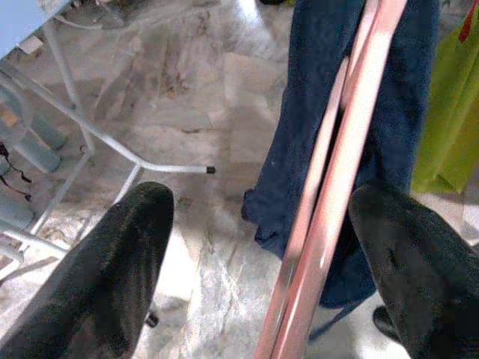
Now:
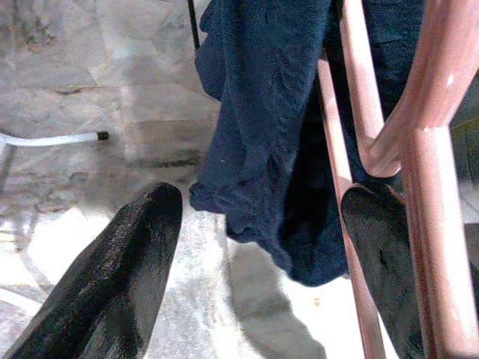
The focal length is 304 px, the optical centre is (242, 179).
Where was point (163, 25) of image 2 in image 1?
[276, 82]
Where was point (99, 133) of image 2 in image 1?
[208, 167]
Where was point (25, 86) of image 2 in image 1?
[159, 123]
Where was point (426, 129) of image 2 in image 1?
moved
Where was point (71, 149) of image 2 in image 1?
[183, 177]
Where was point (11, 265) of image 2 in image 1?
hidden
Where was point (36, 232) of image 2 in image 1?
hidden
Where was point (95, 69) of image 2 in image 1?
[213, 115]
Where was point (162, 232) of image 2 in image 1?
on the gripper
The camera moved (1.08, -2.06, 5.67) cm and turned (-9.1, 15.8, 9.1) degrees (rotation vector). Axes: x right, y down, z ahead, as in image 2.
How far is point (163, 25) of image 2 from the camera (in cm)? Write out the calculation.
In image 1: (276, 82)
Lens distortion: small
With the camera's turn undone = (276, 82) rotated by (9.1, -15.8, -9.1) degrees = (170, 26)
Shift in x = 170 - 163 = 7 px, too small to triangulate
Depth ≈ 102.6 cm
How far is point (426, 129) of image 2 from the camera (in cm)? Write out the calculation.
In image 1: it moved, so can't triangulate
Depth ≈ 6.1 cm
